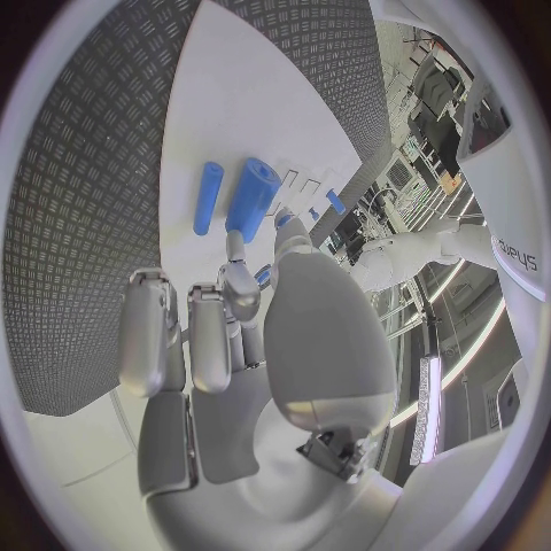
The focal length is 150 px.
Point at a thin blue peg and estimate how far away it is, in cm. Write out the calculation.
Location: (207, 196)
Edges: (197, 234), (215, 163)
Apparent span = √((215 − 197)² + (234 − 163)²) = 73 px
True span ≈ 5.5 cm
Distance = focal length × true span / apparent span = 150 × 5.5 / 73 = 11.3 cm
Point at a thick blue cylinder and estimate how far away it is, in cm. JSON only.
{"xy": [253, 196], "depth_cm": 12.1}
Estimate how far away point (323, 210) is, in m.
0.365
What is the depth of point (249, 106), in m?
0.089
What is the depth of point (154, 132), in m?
0.064
